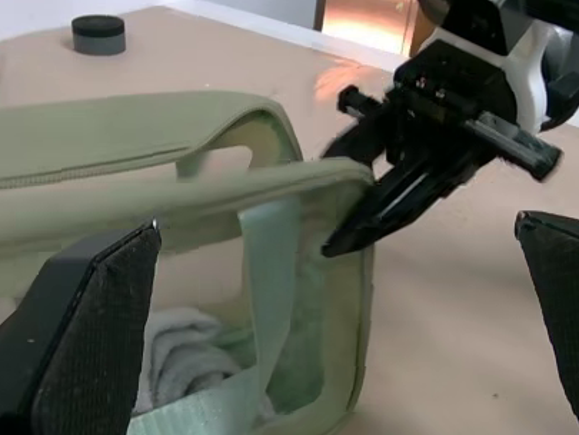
**Give me the depth of point x=9, y=57. Measure in centimetres.**
65.2

**Give me the depth of point x=37, y=369. Measure in centimetres.**
6.0

**Give me the depth of point x=192, y=146. Measure in centimetres.**
22.0

